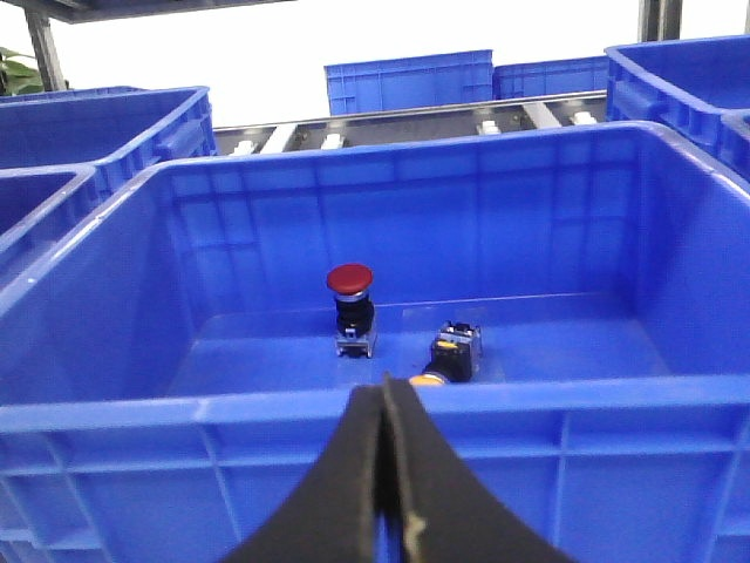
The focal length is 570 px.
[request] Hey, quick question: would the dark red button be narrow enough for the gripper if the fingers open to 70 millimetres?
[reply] yes
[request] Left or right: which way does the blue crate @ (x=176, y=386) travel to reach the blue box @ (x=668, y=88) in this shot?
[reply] right
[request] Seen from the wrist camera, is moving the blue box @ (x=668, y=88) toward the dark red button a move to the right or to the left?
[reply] left
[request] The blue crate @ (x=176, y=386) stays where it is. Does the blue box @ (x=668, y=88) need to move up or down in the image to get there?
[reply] down
